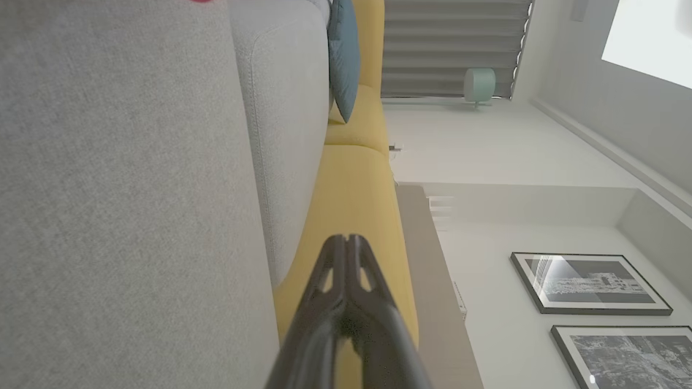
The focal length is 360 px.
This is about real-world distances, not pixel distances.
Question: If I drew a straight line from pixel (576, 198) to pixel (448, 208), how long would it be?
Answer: 0.77 metres

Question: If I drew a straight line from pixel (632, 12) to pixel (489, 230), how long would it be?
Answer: 2.07 metres

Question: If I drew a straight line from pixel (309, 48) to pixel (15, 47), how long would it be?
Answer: 0.94 metres

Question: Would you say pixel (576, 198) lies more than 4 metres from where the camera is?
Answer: No

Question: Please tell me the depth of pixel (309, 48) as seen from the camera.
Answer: 1.00 metres

